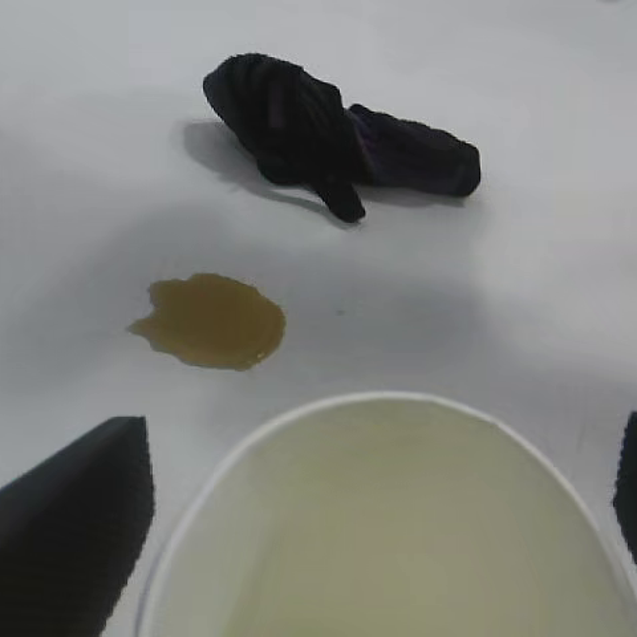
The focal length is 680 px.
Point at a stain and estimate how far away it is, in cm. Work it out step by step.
Location: (212, 321)
Endpoints: (149, 294), (276, 349)
Size in pixels = √((276 − 149)² + (349 − 294)²) = 138 px
Physical size ≈ 4.7 cm
Depth = focal length × physical size / size in pixels = 680 × 4.7 / 138 = 23.2 cm
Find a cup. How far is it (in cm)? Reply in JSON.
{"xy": [397, 556], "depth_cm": 14.5}
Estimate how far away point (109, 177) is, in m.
0.27
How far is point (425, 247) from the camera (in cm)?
26.6
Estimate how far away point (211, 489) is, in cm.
9.5
